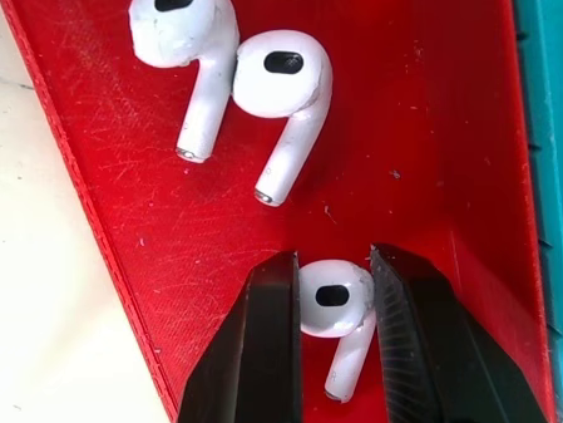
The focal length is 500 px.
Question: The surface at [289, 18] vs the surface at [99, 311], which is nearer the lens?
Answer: surface at [289, 18]

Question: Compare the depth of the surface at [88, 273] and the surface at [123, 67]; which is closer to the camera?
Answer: surface at [123, 67]

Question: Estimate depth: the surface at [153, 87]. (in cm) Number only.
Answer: 9.9

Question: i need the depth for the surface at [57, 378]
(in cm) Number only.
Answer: 12.3

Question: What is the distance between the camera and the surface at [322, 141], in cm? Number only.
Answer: 10.4

